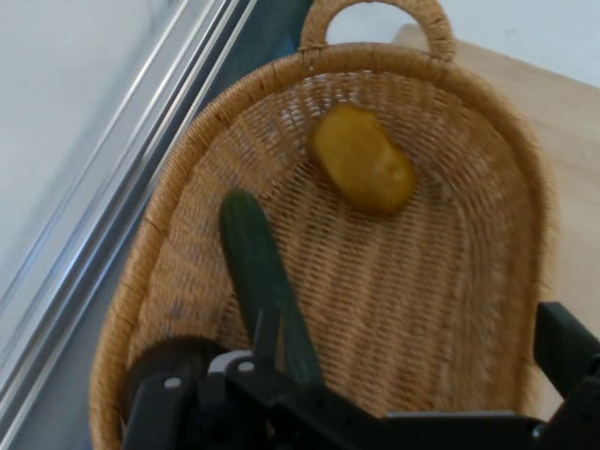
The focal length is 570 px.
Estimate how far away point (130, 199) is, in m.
0.530
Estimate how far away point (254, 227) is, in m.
0.414
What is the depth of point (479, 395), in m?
0.350
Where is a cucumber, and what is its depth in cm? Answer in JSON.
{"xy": [257, 271], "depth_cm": 39.1}
